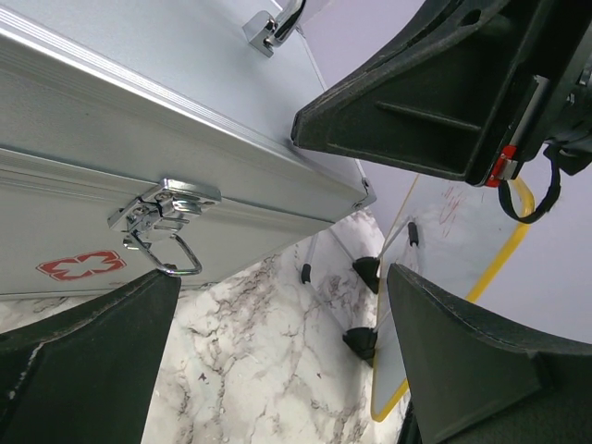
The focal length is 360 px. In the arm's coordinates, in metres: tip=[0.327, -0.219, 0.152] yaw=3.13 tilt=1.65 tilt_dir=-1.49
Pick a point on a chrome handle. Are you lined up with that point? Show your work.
Chrome handle: at (265, 32)
Going straight down, the gripper lands at: (104, 368)
Offset right in the picture ≈ -0.055 m (measured parallel to the ground, though from here the point appears right of the landing spot)
Offset up in the picture ≈ 0.099 m
Picture right, in the arm's axes = (cos(yaw), sin(yaw)) = (cos(3.13), sin(3.13)) = (-1.000, 0.012)
Picture up, in the arm's axes = (-sin(yaw), cos(yaw)) = (-0.012, -1.000)
Move = offset right × picture right + offset up × picture up = -0.055 × (-1.000, 0.012) + 0.099 × (-0.012, -1.000) = (0.054, -0.100) m
Target = tip + move = (0.327, -0.219) + (0.054, -0.100) = (0.381, -0.319) m
Distance to move = √(0.054² + (-0.100)²) = 0.114 m
Lined up (within 0.02 m)? 0.114 ≥ 0.02, so no
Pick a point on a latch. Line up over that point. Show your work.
Latch: at (157, 215)
Going straight down, the gripper lands at: (104, 368)
Offset right in the picture ≈ -0.048 m (measured parallel to the ground, though from here the point appears right of the landing spot)
Offset up in the picture ≈ 0.010 m
Picture right, in the arm's axes = (cos(yaw), sin(yaw)) = (cos(3.13), sin(3.13)) = (-1.000, 0.012)
Picture up, in the arm's axes = (-sin(yaw), cos(yaw)) = (-0.012, -1.000)
Move = offset right × picture right + offset up × picture up = -0.048 × (-1.000, 0.012) + 0.010 × (-0.012, -1.000) = (0.048, -0.011) m
Target = tip + move = (0.327, -0.219) + (0.048, -0.011) = (0.375, -0.230) m
Distance to move = √(0.048² + (-0.011)²) = 0.049 m
Lined up before the move (within 0.02 m)? 0.049 ≥ 0.02, so no
